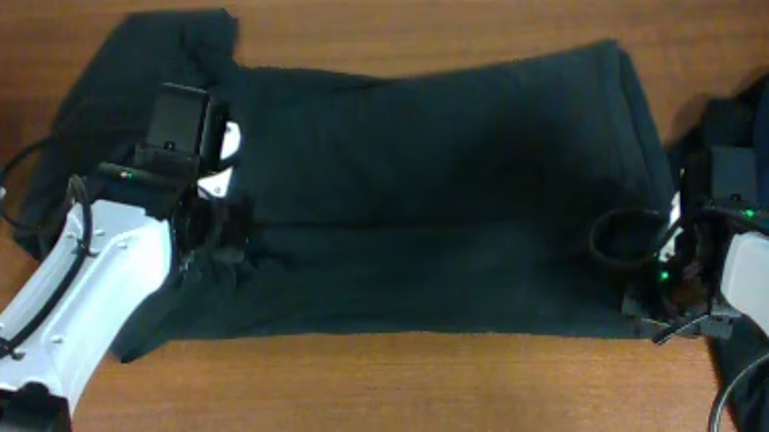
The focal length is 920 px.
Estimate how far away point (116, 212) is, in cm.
60.0
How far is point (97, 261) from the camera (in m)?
0.558
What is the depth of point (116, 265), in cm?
56.2
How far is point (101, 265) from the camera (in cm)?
55.8
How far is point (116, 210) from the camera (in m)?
0.602
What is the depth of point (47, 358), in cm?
48.8
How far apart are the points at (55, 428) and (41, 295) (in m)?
0.105
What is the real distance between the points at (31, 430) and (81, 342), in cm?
8.0
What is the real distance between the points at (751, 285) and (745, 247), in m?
0.028
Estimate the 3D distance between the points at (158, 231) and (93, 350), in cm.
9.7
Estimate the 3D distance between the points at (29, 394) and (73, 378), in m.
0.047
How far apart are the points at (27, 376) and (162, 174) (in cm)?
20.9
